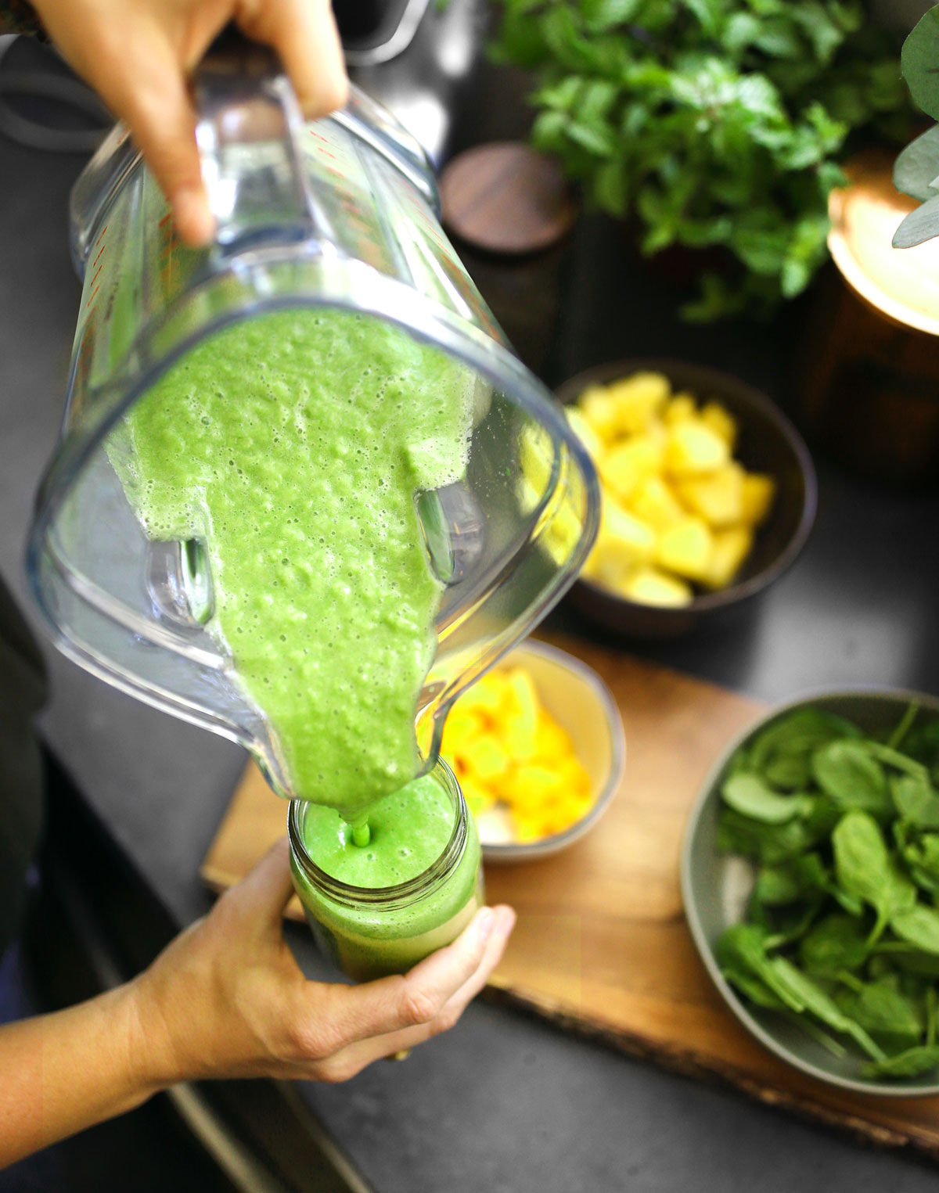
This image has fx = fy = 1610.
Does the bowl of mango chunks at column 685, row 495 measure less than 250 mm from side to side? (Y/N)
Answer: Y
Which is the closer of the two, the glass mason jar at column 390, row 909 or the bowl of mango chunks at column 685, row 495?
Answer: the glass mason jar
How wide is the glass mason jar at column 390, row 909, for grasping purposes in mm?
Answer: About 79 mm.
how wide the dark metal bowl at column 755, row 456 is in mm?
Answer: That'd be about 143 mm.
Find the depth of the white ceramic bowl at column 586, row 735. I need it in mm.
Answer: Close to 796 mm.
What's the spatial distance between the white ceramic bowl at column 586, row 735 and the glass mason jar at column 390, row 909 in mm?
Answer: They're about 196 mm apart.
